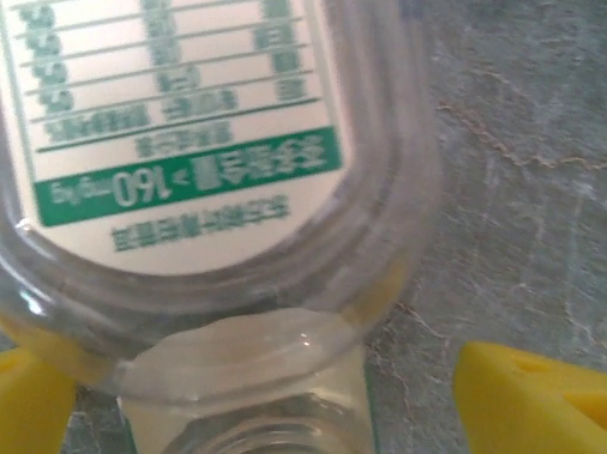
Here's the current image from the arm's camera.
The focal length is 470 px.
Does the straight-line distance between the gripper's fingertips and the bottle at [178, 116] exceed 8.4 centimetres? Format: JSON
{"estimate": false}
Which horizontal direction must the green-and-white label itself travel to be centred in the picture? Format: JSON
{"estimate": "right"}
